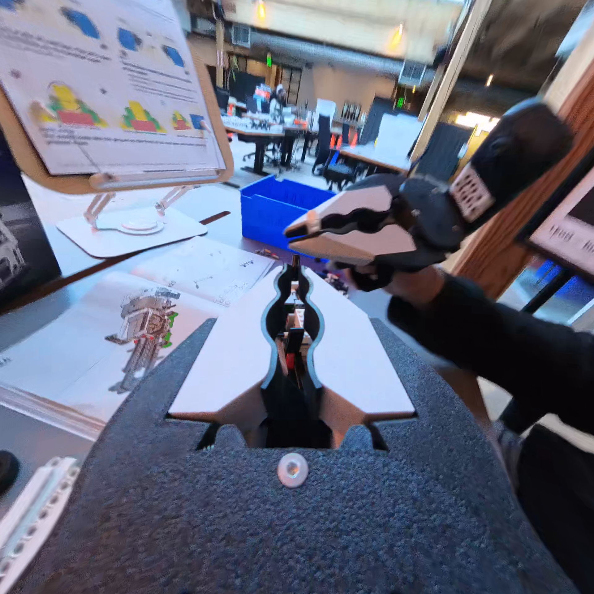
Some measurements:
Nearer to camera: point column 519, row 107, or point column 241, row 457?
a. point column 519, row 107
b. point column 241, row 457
b. point column 241, row 457
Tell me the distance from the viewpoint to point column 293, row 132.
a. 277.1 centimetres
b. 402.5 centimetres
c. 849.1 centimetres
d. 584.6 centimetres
b. 402.5 centimetres
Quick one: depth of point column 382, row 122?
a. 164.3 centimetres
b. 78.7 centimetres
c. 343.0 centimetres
c. 343.0 centimetres
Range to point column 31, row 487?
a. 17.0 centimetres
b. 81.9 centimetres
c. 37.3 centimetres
a. 17.0 centimetres
